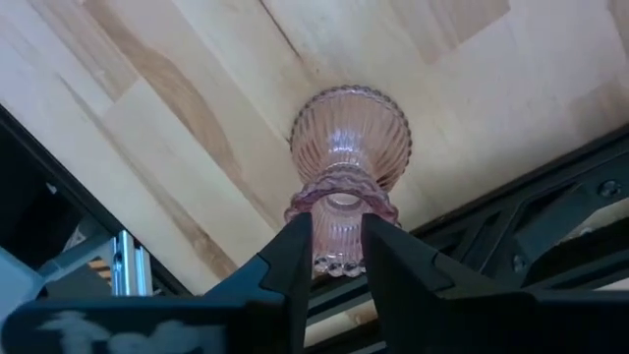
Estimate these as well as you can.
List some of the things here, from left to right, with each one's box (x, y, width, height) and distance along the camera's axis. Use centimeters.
1. black metal frame: [0, 105, 192, 190], 22.8 cm
2. silver metal bar: [37, 234, 72, 48], 23.9 cm
3. silver metal bar: [111, 230, 41, 66], 22.8 cm
4. black metal frame: [308, 126, 321, 227], 15.3 cm

